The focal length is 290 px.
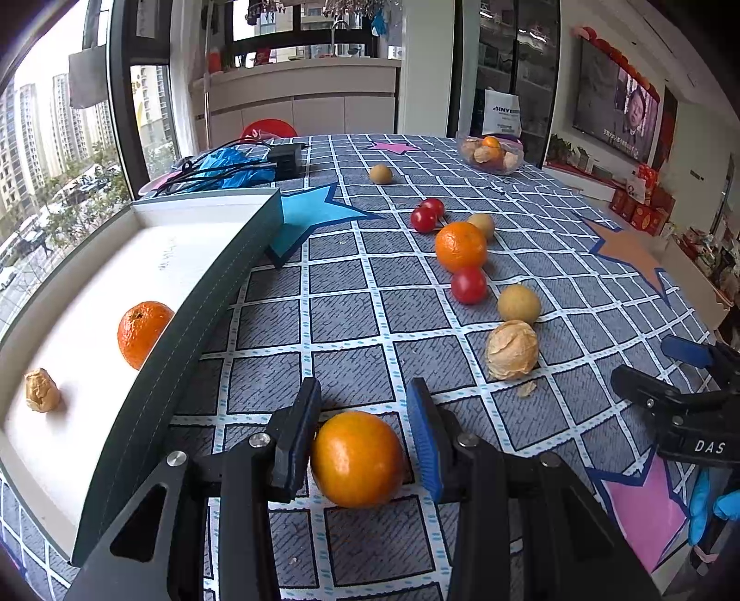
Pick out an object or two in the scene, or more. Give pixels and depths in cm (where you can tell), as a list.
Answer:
- tangerine (141, 333): 10.8 cm
- white box (93, 287)
- orange fruit (357, 459): 8.0 cm
- blue bag (231, 167): 29.8 cm
- papery husk fruit (42, 391)

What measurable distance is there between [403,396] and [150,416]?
11.7 centimetres

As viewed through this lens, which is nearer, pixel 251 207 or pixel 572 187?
pixel 251 207

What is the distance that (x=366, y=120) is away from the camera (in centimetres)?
130.6

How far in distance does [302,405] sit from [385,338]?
0.067 meters

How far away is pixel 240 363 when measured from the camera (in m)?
0.137

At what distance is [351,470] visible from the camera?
0.255ft

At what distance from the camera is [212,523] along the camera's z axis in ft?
0.262

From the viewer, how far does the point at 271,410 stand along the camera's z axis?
4.70 inches

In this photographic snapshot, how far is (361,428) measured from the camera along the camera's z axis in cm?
8.8

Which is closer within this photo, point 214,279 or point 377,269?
point 214,279

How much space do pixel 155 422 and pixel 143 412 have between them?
0.011m

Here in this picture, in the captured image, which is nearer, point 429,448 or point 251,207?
point 429,448

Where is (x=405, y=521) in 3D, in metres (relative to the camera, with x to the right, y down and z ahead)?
(0.016, 0.077, 0.086)

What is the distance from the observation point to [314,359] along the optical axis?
140mm

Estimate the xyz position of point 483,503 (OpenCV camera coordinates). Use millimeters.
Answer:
(28, 44, 52)

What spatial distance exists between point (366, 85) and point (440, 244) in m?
1.536

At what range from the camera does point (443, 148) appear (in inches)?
19.77
